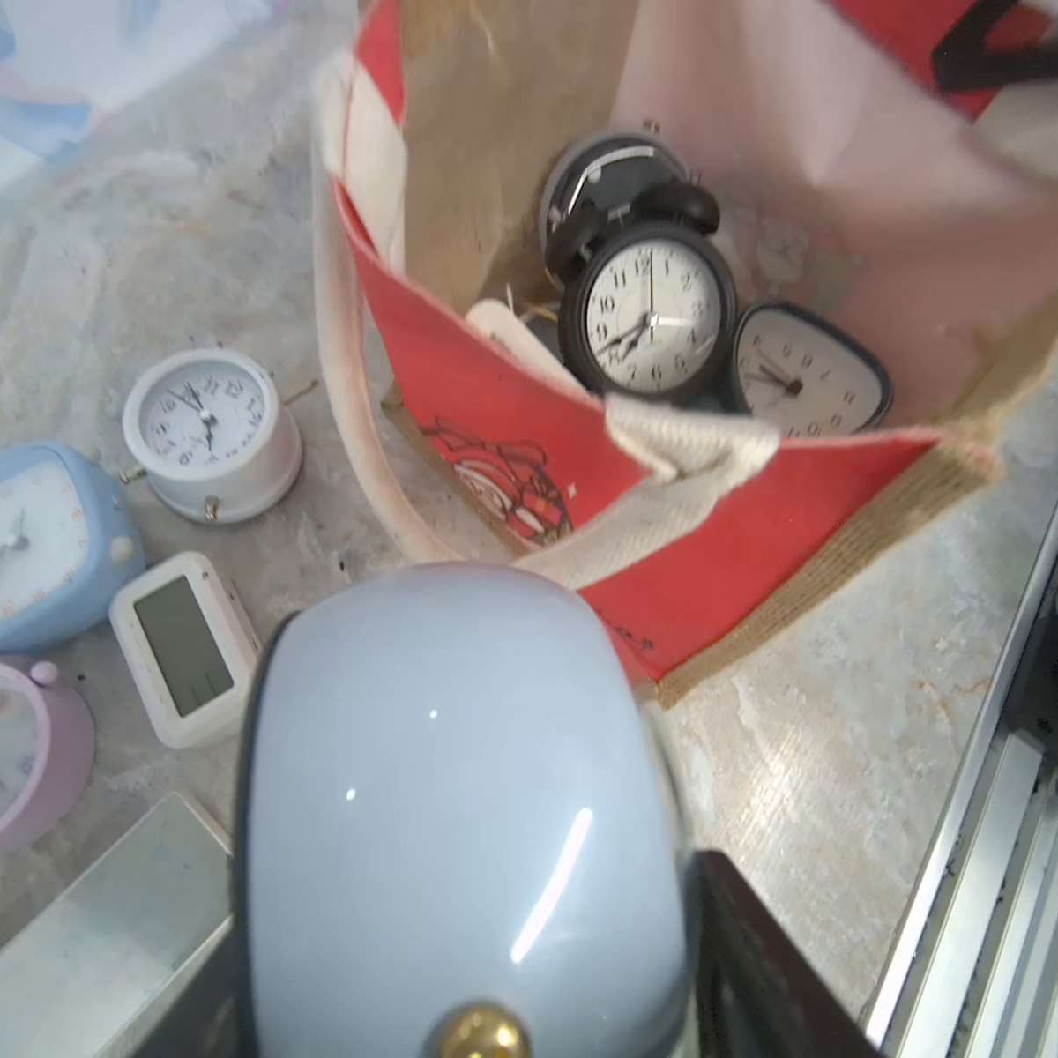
Query: Discarding the one that sits higher in the picture, which of the small white clock at (179, 619) or the round white clock at (209, 424) is kept?
Result: the small white clock
Query: Sweeping across the picture rightward, which of the round white clock at (209, 424) or the blue clock at (26, 541) gets touched first?
Result: the blue clock
Query: For the slowest grab of the round white clock at (209, 424), should the gripper parked at the right or left edge of the picture be used?
Result: right
Query: Sorting the image centre and the blue clock at (26, 541) by x descending, which comes first, the object or the centre?
Result: the centre
Query: If the image is covered over from the bottom upward, is the round white clock at (209, 424) hidden before the small white clock at (179, 619)?
Result: no
